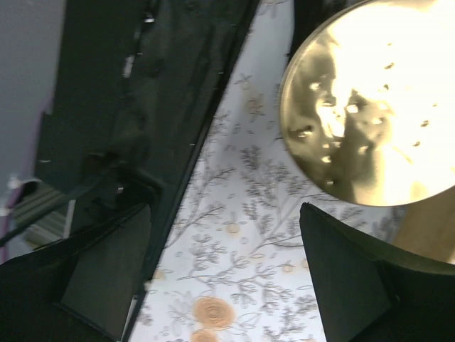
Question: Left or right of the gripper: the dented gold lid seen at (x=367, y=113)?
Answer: right

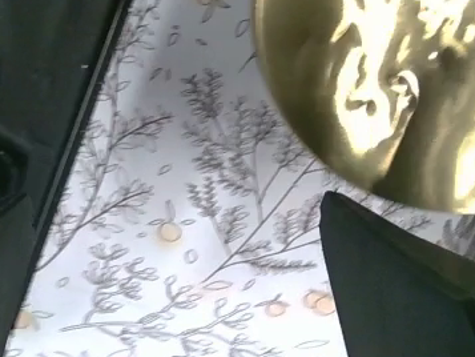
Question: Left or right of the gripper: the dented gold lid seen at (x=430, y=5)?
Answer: right

